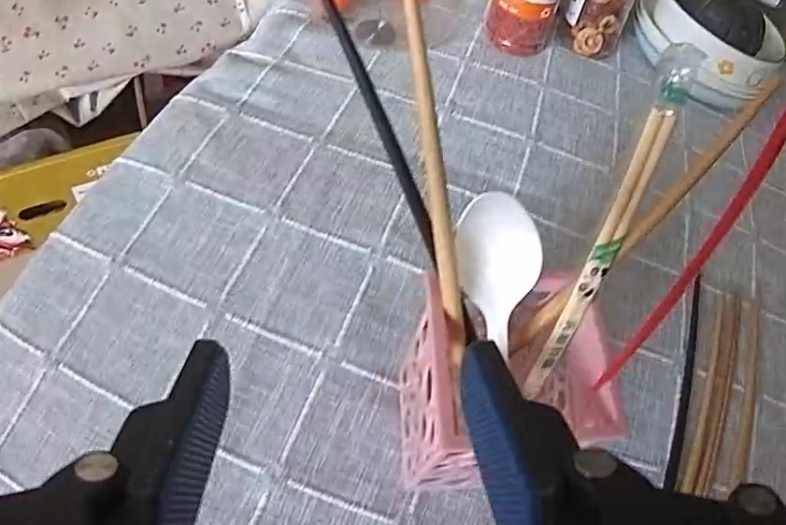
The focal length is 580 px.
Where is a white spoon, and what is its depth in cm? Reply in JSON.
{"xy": [500, 257], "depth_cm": 21.3}
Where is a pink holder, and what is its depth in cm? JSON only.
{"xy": [433, 409], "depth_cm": 20.6}
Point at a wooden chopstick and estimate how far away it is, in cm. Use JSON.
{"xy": [443, 236], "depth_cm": 20.3}
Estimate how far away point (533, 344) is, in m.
0.24
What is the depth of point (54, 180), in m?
0.54
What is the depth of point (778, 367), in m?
0.31
